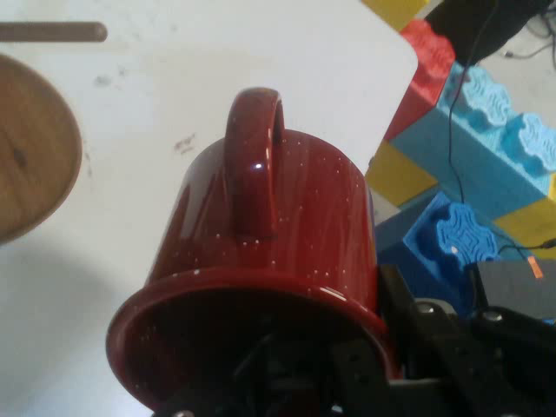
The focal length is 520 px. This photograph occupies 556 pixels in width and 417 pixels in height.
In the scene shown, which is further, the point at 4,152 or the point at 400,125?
the point at 400,125

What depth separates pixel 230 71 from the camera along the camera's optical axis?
1.596ft

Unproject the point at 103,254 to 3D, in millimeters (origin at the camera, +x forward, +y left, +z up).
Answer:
(376, 124, -33)

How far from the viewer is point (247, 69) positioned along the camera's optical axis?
49.6 centimetres

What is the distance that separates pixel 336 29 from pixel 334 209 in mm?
462

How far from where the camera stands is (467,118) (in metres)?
0.929

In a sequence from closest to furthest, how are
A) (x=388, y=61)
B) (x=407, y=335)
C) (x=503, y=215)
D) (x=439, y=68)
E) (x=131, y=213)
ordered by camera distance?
(x=407, y=335)
(x=131, y=213)
(x=388, y=61)
(x=439, y=68)
(x=503, y=215)

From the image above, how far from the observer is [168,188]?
416mm

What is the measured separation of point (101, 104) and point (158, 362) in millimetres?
291

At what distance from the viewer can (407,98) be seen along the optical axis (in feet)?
3.059

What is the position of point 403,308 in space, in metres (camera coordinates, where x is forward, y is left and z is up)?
(0.143, -0.034, -0.027)

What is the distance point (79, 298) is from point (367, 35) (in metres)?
0.422

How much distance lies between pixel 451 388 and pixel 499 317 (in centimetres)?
4.0

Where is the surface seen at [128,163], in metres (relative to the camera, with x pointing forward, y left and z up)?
(0.408, 0.116, 0.034)

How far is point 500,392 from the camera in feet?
0.331

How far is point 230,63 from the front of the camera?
0.490 meters

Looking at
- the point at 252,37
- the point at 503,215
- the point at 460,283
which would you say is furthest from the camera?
the point at 503,215

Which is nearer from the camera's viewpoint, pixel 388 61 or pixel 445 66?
pixel 388 61

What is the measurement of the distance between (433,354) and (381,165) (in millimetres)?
994

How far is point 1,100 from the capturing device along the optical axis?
36.5cm

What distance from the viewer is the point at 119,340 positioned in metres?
0.149

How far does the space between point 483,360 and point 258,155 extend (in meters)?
0.069

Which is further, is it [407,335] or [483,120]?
[483,120]
